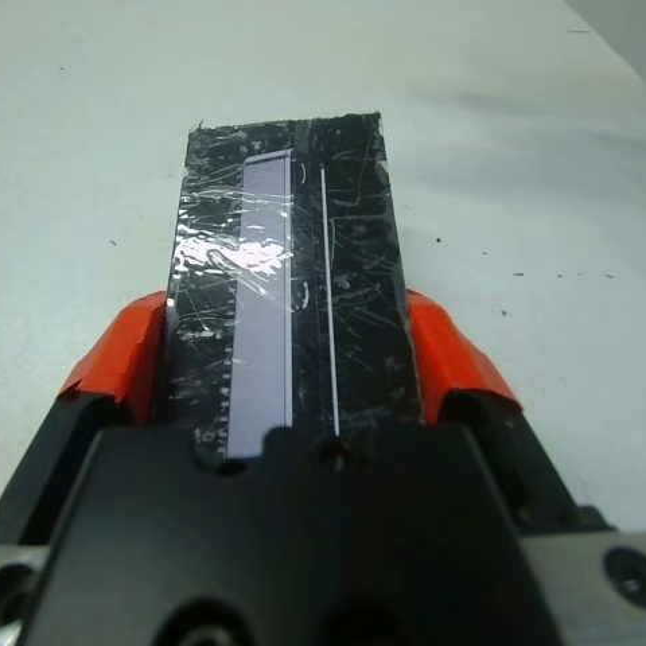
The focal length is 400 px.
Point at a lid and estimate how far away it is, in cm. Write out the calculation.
Pixel: (281, 269)
Edge pixels: (168, 301), (400, 267)
Size in pixels = √((400 − 168)² + (301 − 267)²) = 234 px
Physical size ≈ 6.4 cm
Depth = focal length × physical size / size in pixels = 400 × 6.4 / 234 = 10.9 cm
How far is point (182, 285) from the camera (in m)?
0.113
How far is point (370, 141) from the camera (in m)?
0.129
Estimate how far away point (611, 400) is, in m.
0.122
